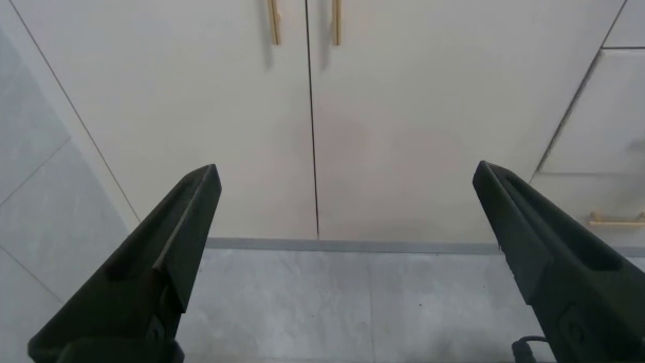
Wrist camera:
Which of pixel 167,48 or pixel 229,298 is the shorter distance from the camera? It's pixel 167,48.
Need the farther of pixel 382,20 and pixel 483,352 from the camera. Pixel 483,352 is further.
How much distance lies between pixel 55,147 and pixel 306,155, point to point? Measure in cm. roughly 44.4 cm
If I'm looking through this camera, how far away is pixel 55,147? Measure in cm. About 59.1 cm.
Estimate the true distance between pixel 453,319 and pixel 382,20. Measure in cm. About 62.7 cm.
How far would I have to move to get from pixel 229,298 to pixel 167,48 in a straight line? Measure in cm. Straight line: 55.7 cm.
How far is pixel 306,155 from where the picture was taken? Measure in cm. About 63.0 cm from the camera.
